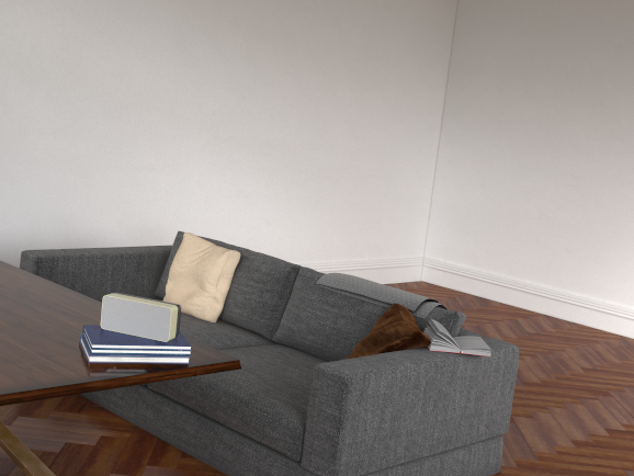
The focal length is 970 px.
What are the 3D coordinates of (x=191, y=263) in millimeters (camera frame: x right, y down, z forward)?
(-735, 151, 5685)

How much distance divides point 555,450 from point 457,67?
202 inches

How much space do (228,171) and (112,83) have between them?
1.30 metres

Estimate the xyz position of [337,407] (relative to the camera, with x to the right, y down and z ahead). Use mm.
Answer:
(81, 674, 3853)

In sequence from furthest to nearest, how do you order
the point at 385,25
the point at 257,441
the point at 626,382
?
the point at 385,25 → the point at 626,382 → the point at 257,441

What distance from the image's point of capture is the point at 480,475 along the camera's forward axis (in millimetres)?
4650

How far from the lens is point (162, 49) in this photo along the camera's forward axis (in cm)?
717

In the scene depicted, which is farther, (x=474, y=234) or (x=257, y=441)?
(x=474, y=234)

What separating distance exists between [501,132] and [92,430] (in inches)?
221

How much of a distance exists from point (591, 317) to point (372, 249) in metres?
2.10

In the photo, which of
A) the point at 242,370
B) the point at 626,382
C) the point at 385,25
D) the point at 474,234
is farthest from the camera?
the point at 474,234

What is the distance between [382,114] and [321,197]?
1027 millimetres

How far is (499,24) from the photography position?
30.0ft

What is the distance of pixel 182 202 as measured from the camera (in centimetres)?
755

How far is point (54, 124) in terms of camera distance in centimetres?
665

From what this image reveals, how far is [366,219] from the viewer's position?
9112mm

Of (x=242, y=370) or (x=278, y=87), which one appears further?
(x=278, y=87)

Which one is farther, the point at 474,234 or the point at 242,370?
the point at 474,234

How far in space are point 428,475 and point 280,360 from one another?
987 mm

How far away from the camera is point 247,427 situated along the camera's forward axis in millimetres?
4221

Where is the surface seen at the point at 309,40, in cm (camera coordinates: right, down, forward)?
(-6, -166, 819)

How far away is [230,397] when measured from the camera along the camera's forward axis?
171 inches

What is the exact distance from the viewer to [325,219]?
8717 mm
